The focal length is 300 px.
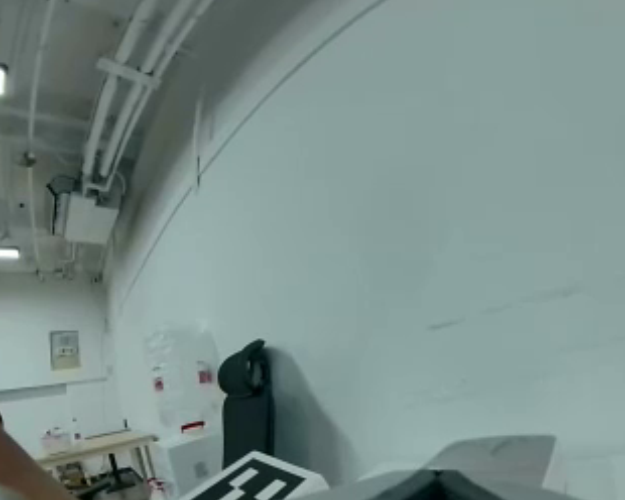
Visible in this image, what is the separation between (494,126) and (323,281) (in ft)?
1.94

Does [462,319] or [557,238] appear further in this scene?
[462,319]

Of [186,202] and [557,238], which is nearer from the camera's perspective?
[557,238]

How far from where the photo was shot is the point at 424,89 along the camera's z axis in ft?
2.40

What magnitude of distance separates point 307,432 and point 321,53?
1.31 meters

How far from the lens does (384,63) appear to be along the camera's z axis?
0.86 meters

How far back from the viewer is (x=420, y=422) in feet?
1.91

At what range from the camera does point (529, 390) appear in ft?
1.35

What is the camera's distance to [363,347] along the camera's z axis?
73.9cm

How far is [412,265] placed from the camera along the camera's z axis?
665 mm

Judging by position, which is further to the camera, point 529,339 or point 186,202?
point 186,202

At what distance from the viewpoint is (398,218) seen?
71.8cm

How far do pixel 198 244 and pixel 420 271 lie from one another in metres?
1.32

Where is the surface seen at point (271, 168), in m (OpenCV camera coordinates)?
(-0.159, -0.301, 1.213)

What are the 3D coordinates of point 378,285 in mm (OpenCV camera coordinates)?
(154, 83, 733)

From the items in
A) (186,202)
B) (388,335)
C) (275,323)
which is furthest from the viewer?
(186,202)

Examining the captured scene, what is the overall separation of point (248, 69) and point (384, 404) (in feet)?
5.76

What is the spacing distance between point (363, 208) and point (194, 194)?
1317mm

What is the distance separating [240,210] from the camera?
134.7cm

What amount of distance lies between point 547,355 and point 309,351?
0.66m

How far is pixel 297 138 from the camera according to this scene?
3.657 ft

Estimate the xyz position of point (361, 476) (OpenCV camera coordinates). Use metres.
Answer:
(0.089, 0.606, 0.689)

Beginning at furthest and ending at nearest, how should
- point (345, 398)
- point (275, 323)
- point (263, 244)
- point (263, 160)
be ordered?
1. point (263, 160)
2. point (263, 244)
3. point (275, 323)
4. point (345, 398)
